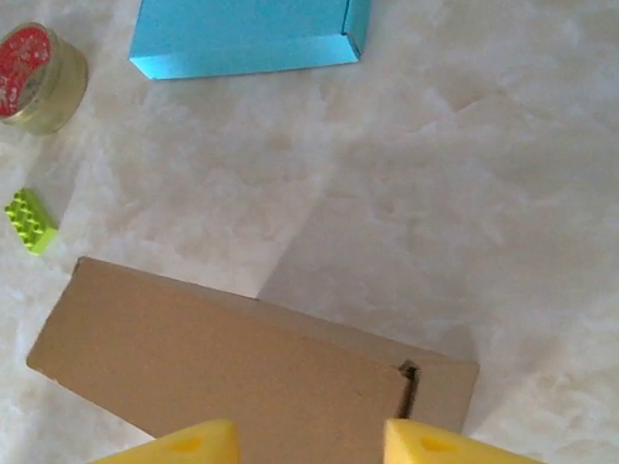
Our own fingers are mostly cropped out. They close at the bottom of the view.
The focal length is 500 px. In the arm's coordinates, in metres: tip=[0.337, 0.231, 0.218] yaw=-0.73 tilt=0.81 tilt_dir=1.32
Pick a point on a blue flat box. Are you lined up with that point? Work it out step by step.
Blue flat box: pixel (252, 8)
Spot straight below the gripper: (453, 406)
Gap right in the picture ≈ -0.126 m
Gap up in the picture ≈ 0.277 m
Picture right, in the arm's axes = (cos(yaw), sin(yaw)) = (cos(-0.73), sin(-0.73)) = (0.745, -0.667)
Picture up, in the arm's axes = (-sin(yaw), cos(yaw)) = (0.667, 0.745)
Move = gap right * picture right + gap up * picture up = -0.126 * (0.745, -0.667) + 0.277 * (0.667, 0.745) = (0.091, 0.290) m
Target = tip + move = (0.337, 0.231) + (0.091, 0.290) = (0.428, 0.521) m
Distance to move = sqrt(0.091^2 + 0.290^2) = 0.304 m
Lined up (within 0.02 m)? 0.304 >= 0.02, so no
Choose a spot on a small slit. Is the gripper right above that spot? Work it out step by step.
Small slit: pixel (409, 384)
Spot straight below the gripper: (453, 406)
Gap right in the picture ≈ 0.005 m, ignoring height (the point only appears left of the landing spot because of the viewpoint)
Gap up in the picture ≈ 0.011 m
Picture right, in the arm's axes = (cos(yaw), sin(yaw)) = (cos(-0.73), sin(-0.73)) = (0.745, -0.667)
Picture up, in the arm's axes = (-sin(yaw), cos(yaw)) = (0.667, 0.745)
Move = gap right * picture right + gap up * picture up = 0.005 * (0.745, -0.667) + 0.011 * (0.667, 0.745) = (0.011, 0.005) m
Target = tip + move = (0.337, 0.231) + (0.011, 0.005) = (0.348, 0.236) m
Distance to move = sqrt(0.011^2 + 0.005^2) = 0.012 m
Lined up (within 0.02 m)? 0.012 < 0.02, so yes
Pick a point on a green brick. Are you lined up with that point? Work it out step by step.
Green brick: pixel (30, 220)
Spot straight below the gripper: (453, 406)
Gap right in the picture ≈ -0.368 m
Gap up in the picture ≈ 0.155 m
Picture right, in the arm's axes = (cos(yaw), sin(yaw)) = (cos(-0.73), sin(-0.73)) = (0.745, -0.667)
Picture up, in the arm's axes = (-sin(yaw), cos(yaw)) = (0.667, 0.745)
Move = gap right * picture right + gap up * picture up = -0.368 * (0.745, -0.667) + 0.155 * (0.667, 0.745) = (-0.171, 0.361) m
Target = tip + move = (0.337, 0.231) + (-0.171, 0.361) = (0.166, 0.592) m
Distance to move = sqrt((-0.171)^2 + 0.361^2) = 0.399 m
Lined up (within 0.02 m)? 0.399 >= 0.02, so no
